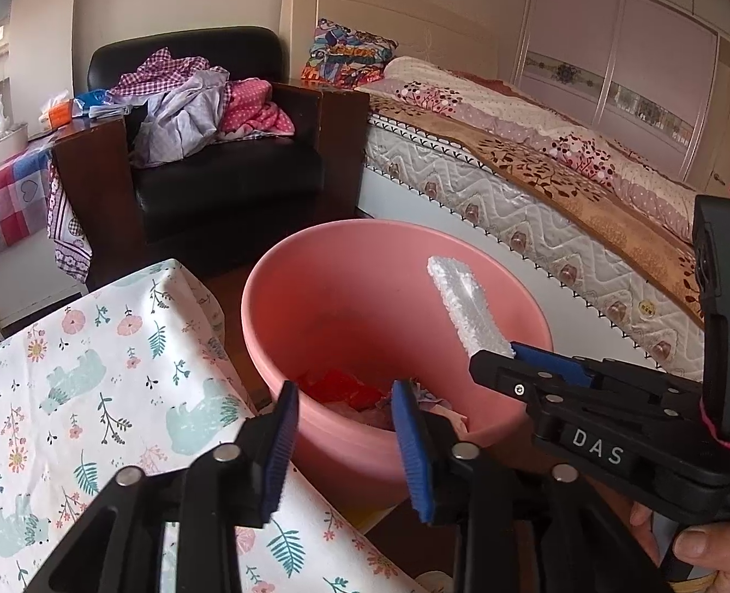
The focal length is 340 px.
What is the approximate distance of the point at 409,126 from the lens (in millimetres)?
911

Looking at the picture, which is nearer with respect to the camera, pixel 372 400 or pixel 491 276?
pixel 491 276

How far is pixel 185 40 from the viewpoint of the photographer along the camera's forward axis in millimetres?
853

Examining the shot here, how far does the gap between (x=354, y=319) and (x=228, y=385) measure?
7.36 inches

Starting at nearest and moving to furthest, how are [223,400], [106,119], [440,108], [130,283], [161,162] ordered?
[223,400] → [130,283] → [106,119] → [161,162] → [440,108]

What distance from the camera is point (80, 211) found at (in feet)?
1.851

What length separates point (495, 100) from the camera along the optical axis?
3.269 ft

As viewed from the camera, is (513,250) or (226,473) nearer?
(226,473)

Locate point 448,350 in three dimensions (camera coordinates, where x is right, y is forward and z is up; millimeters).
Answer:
(90, 350, -57)

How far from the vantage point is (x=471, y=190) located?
2.770 feet

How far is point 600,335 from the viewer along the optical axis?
67.4 centimetres

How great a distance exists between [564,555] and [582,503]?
0.016 metres

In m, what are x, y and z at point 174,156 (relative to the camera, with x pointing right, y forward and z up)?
(-0.506, 0.741, 0.382)

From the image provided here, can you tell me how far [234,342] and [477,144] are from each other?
833 millimetres

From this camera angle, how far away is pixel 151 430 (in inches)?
6.47

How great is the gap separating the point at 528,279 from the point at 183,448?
2.763 ft

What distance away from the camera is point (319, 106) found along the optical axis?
871mm

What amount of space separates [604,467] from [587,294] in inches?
29.81

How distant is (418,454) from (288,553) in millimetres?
112

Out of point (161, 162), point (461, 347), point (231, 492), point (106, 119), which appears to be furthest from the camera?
point (161, 162)

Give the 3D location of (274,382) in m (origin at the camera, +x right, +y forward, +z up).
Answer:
(-0.046, 0.164, -0.044)

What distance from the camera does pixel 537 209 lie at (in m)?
0.713
